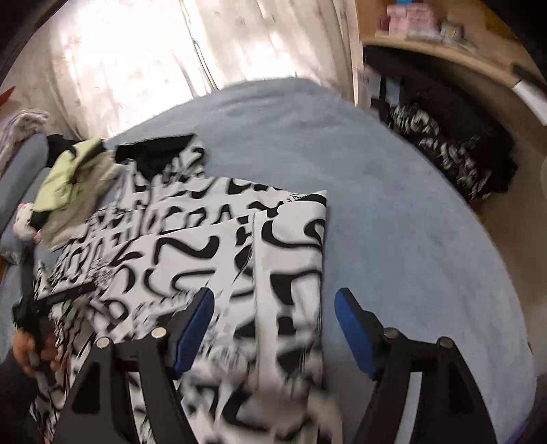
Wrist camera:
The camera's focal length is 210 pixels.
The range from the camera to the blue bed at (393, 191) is 282 mm.
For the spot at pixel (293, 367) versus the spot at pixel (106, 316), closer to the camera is the spot at pixel (293, 367).
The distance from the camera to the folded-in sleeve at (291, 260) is 228 mm.
